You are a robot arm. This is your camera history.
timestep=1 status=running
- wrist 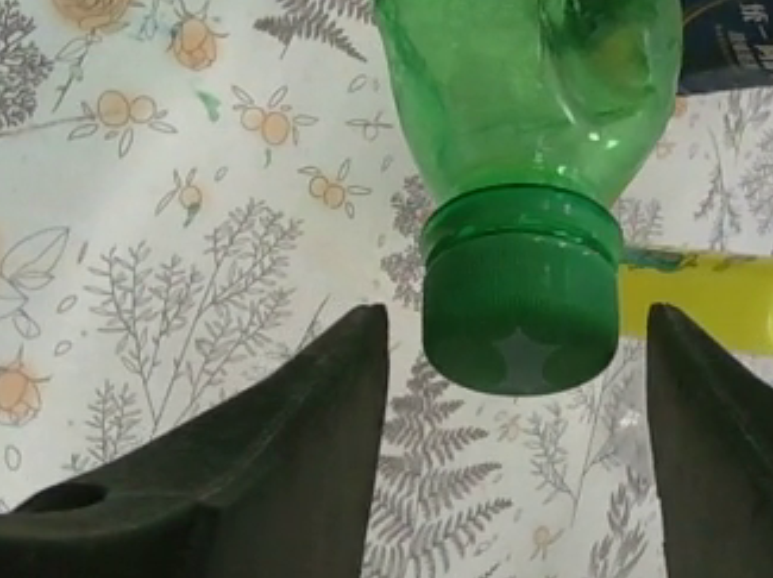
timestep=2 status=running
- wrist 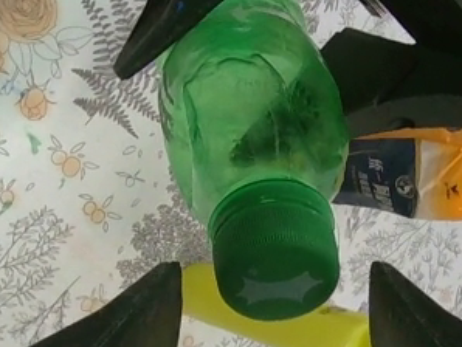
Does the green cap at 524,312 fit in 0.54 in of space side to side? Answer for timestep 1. No
